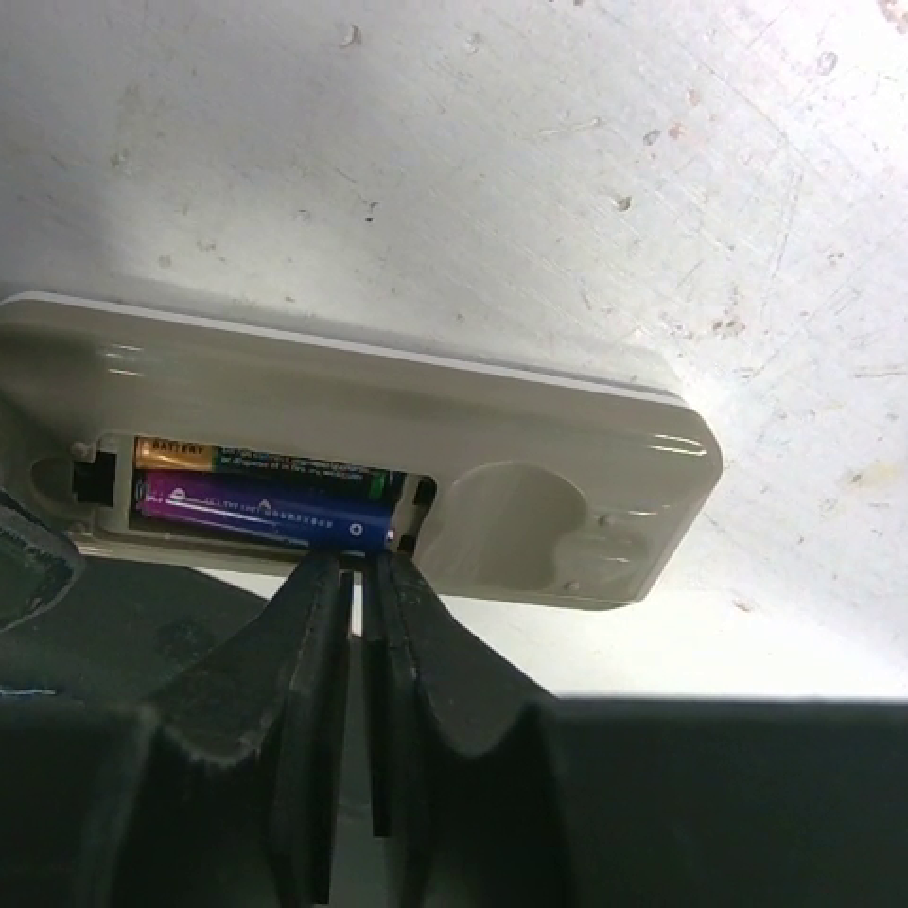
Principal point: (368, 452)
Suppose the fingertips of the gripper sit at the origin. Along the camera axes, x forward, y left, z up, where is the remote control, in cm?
(-1.6, 0.3, 2.6)
